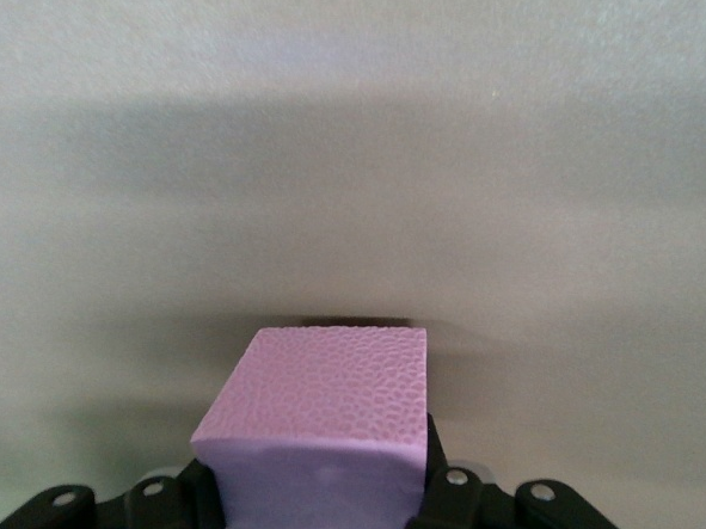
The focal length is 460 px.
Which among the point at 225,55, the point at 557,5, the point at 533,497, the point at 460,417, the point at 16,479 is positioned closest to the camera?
the point at 533,497

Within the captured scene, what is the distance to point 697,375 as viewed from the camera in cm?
16.1

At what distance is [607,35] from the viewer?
12.9 cm

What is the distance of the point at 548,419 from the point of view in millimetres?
179

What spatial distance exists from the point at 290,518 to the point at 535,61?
0.147 metres

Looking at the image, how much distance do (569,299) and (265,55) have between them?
13.1cm

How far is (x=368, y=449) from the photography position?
0.112 metres

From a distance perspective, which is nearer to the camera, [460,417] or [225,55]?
[225,55]

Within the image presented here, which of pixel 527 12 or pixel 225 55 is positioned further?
pixel 225 55

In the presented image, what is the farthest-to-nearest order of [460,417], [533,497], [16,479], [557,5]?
[16,479] > [460,417] > [557,5] > [533,497]

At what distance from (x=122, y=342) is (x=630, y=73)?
0.215 meters

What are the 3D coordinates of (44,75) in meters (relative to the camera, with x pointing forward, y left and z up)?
(0.164, 0.109, 0.067)

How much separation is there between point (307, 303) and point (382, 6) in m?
0.105

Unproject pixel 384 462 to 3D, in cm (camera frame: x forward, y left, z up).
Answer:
(11.3, -0.8, -4.9)

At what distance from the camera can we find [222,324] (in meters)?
0.190

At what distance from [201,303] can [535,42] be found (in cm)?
15.1

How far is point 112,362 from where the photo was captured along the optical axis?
0.687 feet

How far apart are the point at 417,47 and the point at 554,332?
10.8 cm

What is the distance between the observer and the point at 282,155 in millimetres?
160

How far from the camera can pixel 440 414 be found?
0.615 feet

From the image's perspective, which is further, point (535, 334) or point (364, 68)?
point (535, 334)

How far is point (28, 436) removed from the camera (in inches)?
9.43

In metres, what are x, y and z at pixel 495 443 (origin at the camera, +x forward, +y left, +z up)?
(0.188, -0.058, -0.074)
